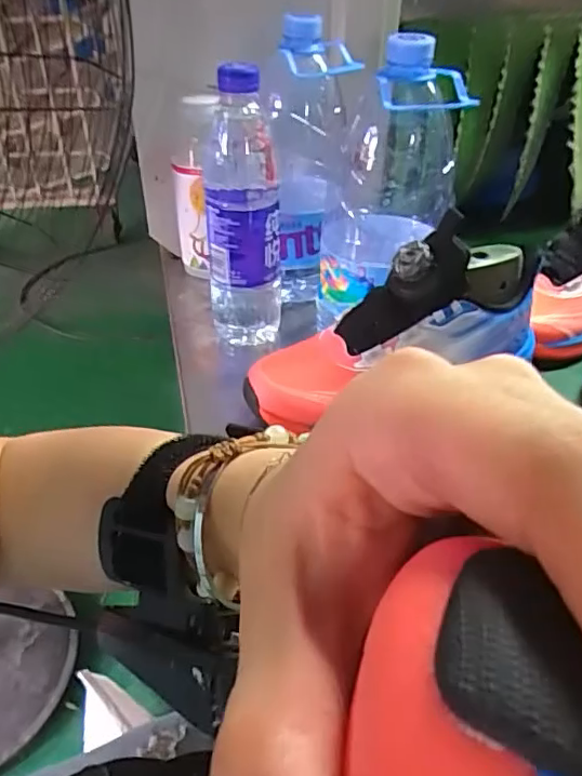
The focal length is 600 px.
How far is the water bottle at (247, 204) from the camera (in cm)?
51.1
